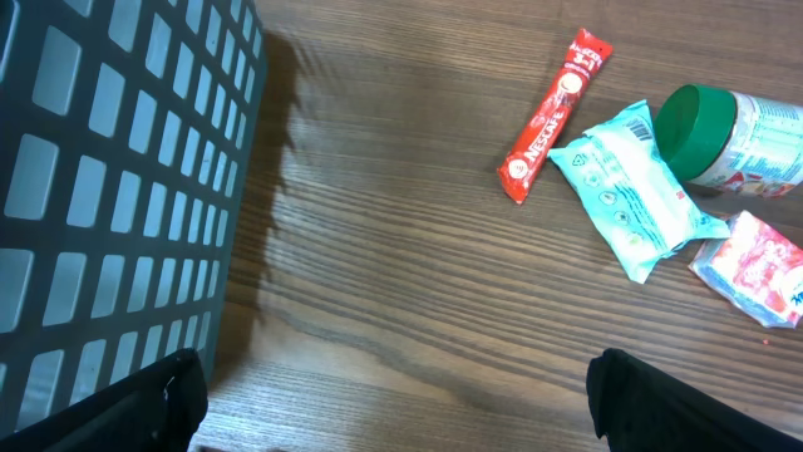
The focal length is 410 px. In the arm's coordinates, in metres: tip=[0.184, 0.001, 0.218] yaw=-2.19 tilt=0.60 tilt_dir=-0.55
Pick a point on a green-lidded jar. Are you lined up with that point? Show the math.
Green-lidded jar: at (729, 133)
Spot straight below the gripper: (415, 309)
Gap right in the image ≈ 0.208 m
Gap up in the image ≈ 0.119 m
Image right, in the arm's axes = (cos(yaw), sin(yaw)) = (cos(-2.19), sin(-2.19)) = (-0.580, -0.814)
Image up, in the arm's axes = (-sin(yaw), cos(yaw)) = (0.814, -0.580)
Move = gap right × image right + gap up × image up = 0.208 × (-0.580, -0.814) + 0.119 × (0.814, -0.580) = (-0.024, -0.238) m
Target = tip + move = (0.184, 0.001) + (-0.024, -0.238) = (0.160, -0.237) m
Length of the move = √((-0.024)² + (-0.238)²) = 0.239 m
Lined up (within 0.02 m)? 0.239 ≥ 0.02, so no
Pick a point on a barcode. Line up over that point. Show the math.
Barcode: at (636, 126)
Spot straight below the gripper: (415, 309)
Gap right in the image ≈ 0.166 m
Gap up in the image ≈ 0.136 m
Image right, in the arm's axes = (cos(yaw), sin(yaw)) = (cos(-2.19), sin(-2.19)) = (-0.580, -0.814)
Image up, in the arm's axes = (-sin(yaw), cos(yaw)) = (0.814, -0.580)
Move = gap right × image right + gap up × image up = 0.166 × (-0.580, -0.814) + 0.136 × (0.814, -0.580) = (0.014, -0.214) m
Target = tip + move = (0.184, 0.001) + (0.014, -0.214) = (0.198, -0.213) m
Length of the move = √(0.014² + (-0.214)²) = 0.214 m
Lined up before the move (within 0.02 m)? 0.214 ≥ 0.02, so no
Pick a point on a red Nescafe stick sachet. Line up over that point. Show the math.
Red Nescafe stick sachet: at (590, 50)
Spot straight below the gripper: (415, 309)
Gap right in the image ≈ 0.144 m
Gap up in the image ≈ 0.211 m
Image right, in the arm's axes = (cos(yaw), sin(yaw)) = (cos(-2.19), sin(-2.19)) = (-0.580, -0.814)
Image up, in the arm's axes = (-sin(yaw), cos(yaw)) = (0.814, -0.580)
Move = gap right × image right + gap up × image up = 0.144 × (-0.580, -0.814) + 0.211 × (0.814, -0.580) = (0.088, -0.240) m
Target = tip + move = (0.184, 0.001) + (0.088, -0.240) = (0.272, -0.239) m
Length of the move = √(0.088² + (-0.240)²) = 0.256 m
Lined up before the move (within 0.02 m)? 0.256 ≥ 0.02, so no
